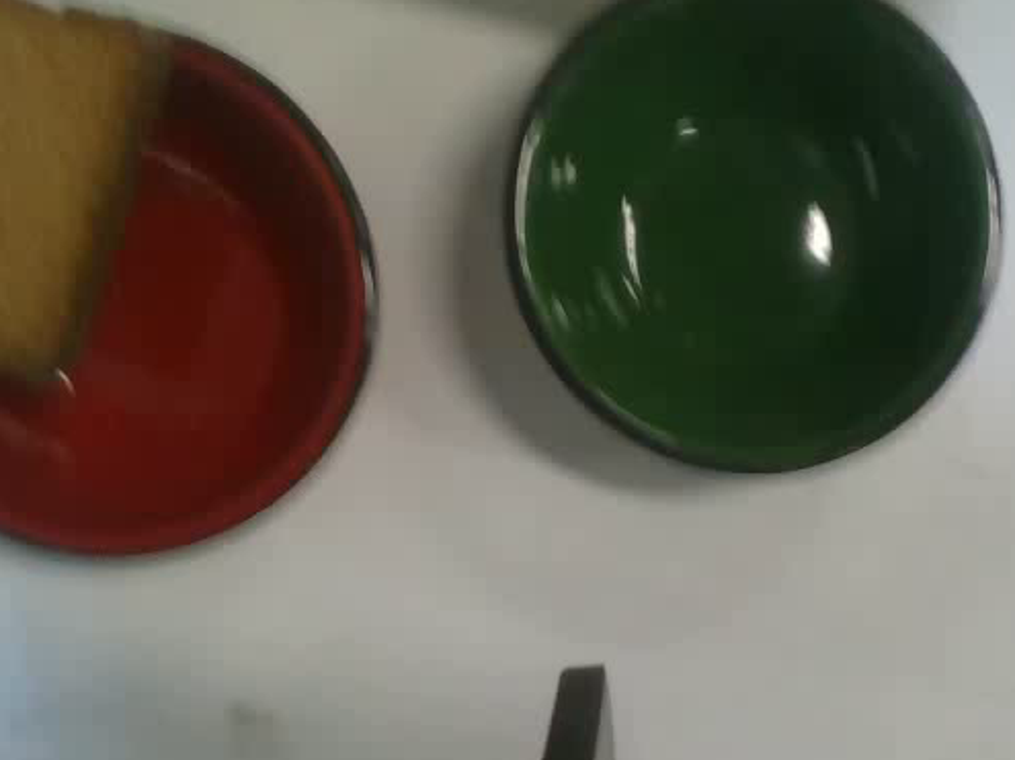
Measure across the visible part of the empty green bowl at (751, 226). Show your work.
Physical size ~ 15.7 cm
Opposite edges: (505, 231), (1001, 231)
Apparent size = 1001 - 505 = 496 px
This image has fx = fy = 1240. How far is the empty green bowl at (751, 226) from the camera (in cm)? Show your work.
Distance from the camera = focal length * physical size / apparent size = 1240 * 15.7 / 496 = 39.2 cm
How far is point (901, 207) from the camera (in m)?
0.42
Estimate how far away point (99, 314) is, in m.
0.40
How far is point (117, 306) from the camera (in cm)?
40.0
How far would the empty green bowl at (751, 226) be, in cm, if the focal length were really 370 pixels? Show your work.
Distance from the camera = focal length * physical size / apparent size = 370 * 15.7 / 496 = 11.7 cm
